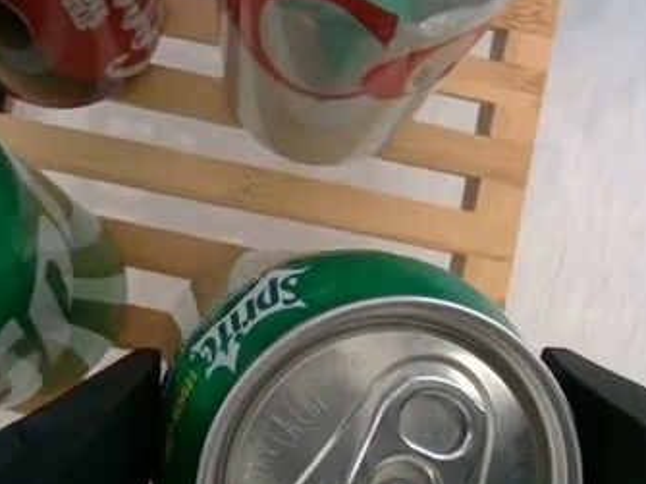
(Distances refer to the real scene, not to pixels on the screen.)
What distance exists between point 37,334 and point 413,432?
7.1 cm

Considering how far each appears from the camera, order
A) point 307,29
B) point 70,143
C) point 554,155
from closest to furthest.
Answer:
point 307,29 < point 70,143 < point 554,155

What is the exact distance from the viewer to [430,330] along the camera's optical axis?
0.285ft

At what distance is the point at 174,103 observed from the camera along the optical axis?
0.680 ft

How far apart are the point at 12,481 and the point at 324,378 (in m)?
0.04

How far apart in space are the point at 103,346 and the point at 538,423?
13.7 cm

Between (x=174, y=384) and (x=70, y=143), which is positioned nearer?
(x=174, y=384)

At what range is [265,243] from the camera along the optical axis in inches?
8.37

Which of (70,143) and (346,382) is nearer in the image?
(346,382)

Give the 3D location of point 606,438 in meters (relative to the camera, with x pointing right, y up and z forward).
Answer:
(0.037, -0.026, 0.083)

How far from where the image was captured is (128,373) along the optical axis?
0.300 feet

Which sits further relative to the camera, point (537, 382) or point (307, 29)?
point (307, 29)

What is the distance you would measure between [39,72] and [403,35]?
4.18 inches

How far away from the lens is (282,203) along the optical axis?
0.693ft

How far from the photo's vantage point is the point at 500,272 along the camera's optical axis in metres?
0.22

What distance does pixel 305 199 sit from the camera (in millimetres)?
212

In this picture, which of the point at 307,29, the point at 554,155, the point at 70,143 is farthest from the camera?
the point at 554,155

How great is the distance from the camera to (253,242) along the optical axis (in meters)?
0.21

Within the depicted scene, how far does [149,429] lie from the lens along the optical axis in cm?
9.5

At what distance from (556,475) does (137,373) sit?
0.06m

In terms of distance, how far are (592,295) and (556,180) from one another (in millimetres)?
75

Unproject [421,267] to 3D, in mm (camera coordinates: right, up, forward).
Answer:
(15, -4, 96)

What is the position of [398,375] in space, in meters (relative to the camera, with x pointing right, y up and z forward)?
(0.010, -0.018, 0.085)
